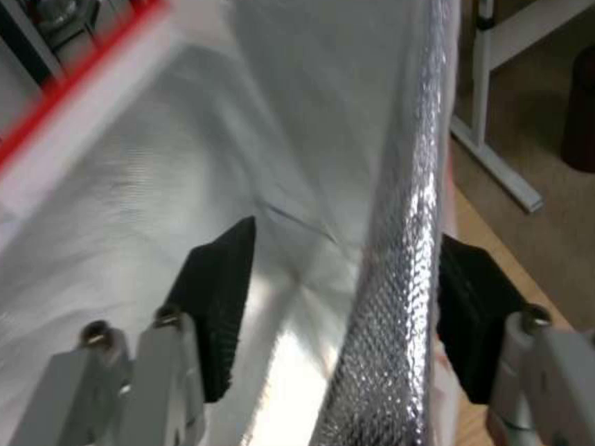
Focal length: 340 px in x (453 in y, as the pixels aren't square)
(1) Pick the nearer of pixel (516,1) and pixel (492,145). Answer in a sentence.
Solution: Of pixel (516,1) and pixel (492,145), the camera is closer to pixel (492,145).
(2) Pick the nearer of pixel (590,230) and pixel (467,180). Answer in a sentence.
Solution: Of pixel (590,230) and pixel (467,180), the camera is closer to pixel (590,230).
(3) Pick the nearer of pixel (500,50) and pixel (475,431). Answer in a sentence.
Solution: Of pixel (500,50) and pixel (475,431), the camera is closer to pixel (475,431).
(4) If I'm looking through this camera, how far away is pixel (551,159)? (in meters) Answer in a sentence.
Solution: Pixel (551,159) has a depth from the camera of 1.23 meters.
